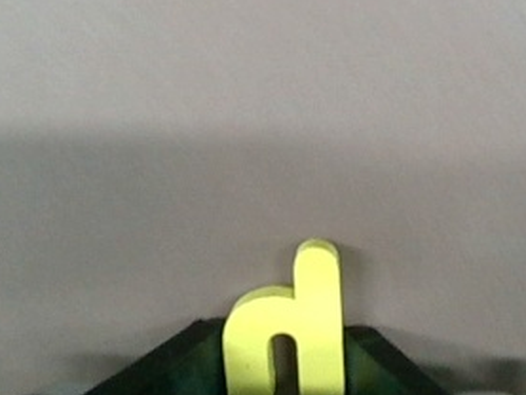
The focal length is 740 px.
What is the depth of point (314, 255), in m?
0.13
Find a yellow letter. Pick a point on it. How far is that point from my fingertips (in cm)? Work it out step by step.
Where the fingertips would meet: pixel (288, 369), depth: about 16.4 cm
Yellow letter: pixel (304, 310), depth: about 13.3 cm
Forward = object depth - fingertip depth = 13.3 - 16.4 = -3.1 cm
Right of the fingertips: about 0.5 cm
Down from the fingertips: about -2.3 cm
Distance = sqrt(forward^2 + right^2 + down^2) = sqrt((-3.1)^2 + 0.5^2 + (-2.3)^2) = 3.9 cm
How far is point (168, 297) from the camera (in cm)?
14.6
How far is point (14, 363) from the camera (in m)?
0.15
